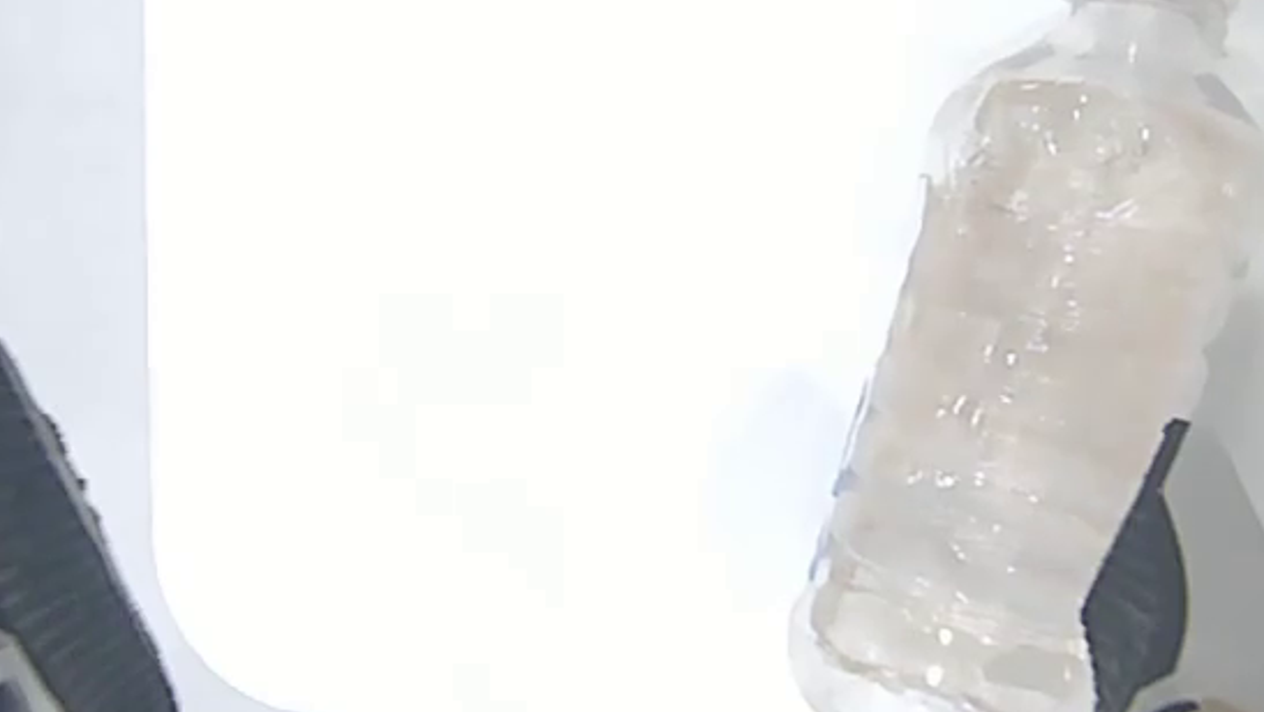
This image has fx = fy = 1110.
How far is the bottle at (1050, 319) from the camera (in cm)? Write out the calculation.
True size ≈ 5.6 cm
Edges: (909, 270), (1201, 372)
Size in the image = √((1201 − 909)² + (372 − 270)²) = 309 px
Depth = focal length × true size ÷ size in the image = 1110 × 5.6 ÷ 309 = 20.1 cm
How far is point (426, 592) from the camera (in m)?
0.319
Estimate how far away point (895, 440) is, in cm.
22.1
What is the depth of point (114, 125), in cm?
104.7
